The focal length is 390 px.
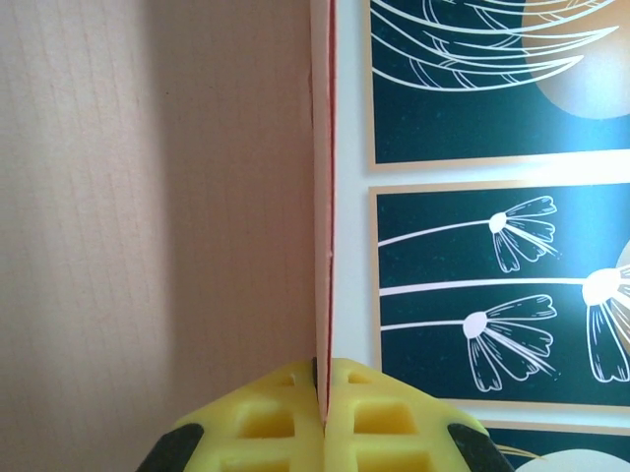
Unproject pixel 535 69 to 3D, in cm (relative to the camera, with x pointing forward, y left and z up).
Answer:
(50.6, -28.9, 22.5)

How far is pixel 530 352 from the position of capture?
548 mm

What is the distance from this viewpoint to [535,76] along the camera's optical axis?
50.6 centimetres

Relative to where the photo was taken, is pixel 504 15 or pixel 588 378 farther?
pixel 588 378

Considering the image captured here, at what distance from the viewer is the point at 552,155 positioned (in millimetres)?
513

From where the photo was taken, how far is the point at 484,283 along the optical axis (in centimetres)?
54.7

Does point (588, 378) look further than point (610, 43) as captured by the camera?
Yes

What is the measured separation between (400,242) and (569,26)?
35.0cm

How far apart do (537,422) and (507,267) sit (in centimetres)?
23.3

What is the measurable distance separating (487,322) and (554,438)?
0.644ft

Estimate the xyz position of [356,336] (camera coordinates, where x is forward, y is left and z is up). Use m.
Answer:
(0.587, -0.064, -0.146)

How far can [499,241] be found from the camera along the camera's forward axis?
537 mm

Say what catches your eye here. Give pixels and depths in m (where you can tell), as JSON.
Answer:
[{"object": "patterned wall", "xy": [492, 246], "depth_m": 0.540}, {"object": "paper box", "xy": [197, 197]}]

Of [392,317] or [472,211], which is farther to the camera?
[392,317]

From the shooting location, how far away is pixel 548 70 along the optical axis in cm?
50.3

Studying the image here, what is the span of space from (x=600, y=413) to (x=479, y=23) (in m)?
0.563

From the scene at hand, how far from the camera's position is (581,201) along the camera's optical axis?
513 mm

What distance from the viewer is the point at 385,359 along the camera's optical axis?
58.4 centimetres
